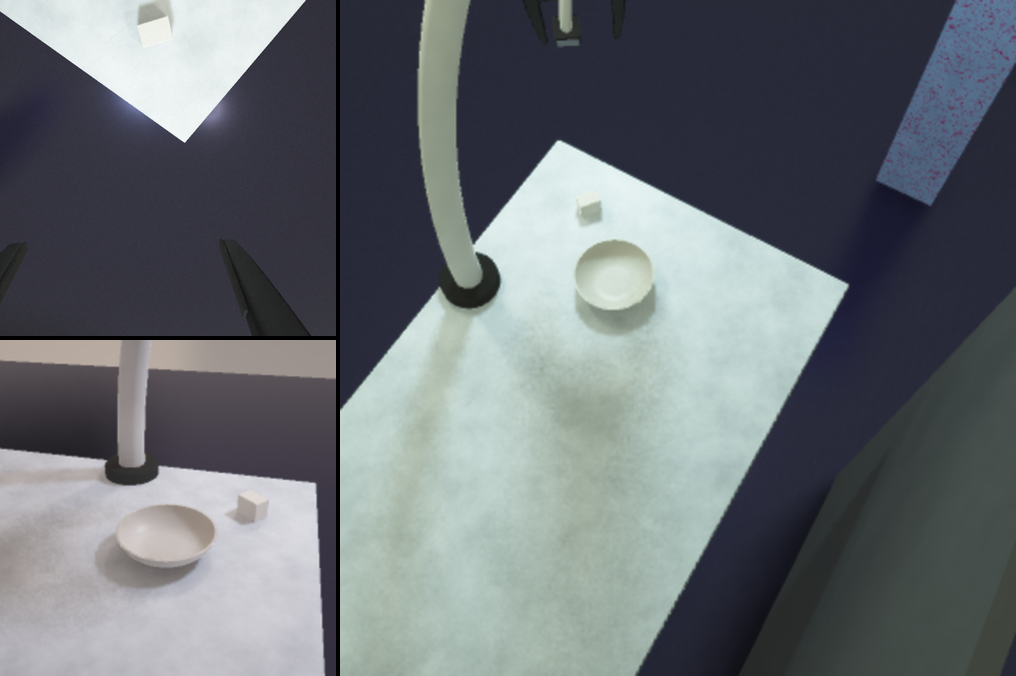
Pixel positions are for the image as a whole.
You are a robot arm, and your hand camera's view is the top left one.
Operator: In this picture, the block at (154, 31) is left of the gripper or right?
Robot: Right!
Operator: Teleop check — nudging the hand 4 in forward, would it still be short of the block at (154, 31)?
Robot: yes
